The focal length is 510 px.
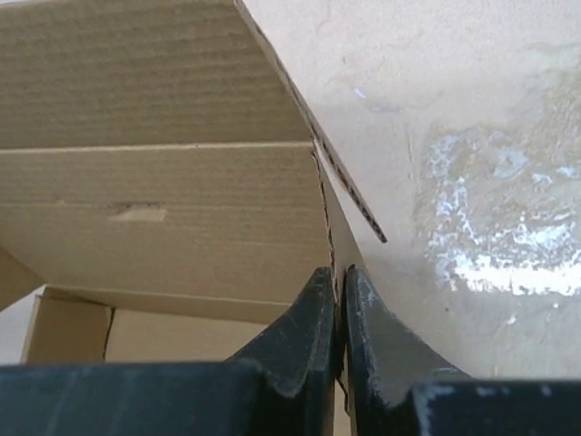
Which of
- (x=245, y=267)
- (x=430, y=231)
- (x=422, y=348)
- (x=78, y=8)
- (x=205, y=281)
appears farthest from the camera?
(x=430, y=231)

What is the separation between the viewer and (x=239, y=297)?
0.732 ft

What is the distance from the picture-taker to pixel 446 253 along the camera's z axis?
23.5 cm

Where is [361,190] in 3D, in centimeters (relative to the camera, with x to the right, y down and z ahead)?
(3.6, -1.4, 26.1)

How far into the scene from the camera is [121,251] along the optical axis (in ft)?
0.695

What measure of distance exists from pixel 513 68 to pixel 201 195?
17.3 cm

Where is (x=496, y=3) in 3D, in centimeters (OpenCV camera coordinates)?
(10.7, -11.2, 25.5)

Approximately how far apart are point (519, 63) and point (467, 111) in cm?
3.5

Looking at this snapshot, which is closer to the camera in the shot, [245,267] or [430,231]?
[245,267]

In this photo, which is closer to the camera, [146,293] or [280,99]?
[280,99]

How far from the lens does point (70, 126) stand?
149mm

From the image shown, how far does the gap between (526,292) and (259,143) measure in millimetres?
148

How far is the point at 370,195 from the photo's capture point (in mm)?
258

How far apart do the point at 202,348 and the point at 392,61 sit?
7.18 inches

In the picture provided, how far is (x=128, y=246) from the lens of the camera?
8.14 inches

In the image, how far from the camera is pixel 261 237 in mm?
176

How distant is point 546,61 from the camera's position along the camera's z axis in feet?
0.777

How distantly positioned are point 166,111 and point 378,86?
0.165m

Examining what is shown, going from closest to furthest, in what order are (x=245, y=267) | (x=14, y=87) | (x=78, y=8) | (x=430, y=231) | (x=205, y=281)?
(x=78, y=8), (x=14, y=87), (x=245, y=267), (x=205, y=281), (x=430, y=231)

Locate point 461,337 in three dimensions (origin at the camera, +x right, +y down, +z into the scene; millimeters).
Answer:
(77, 54, 223)

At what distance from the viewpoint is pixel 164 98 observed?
0.421ft

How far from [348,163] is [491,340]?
0.112 metres
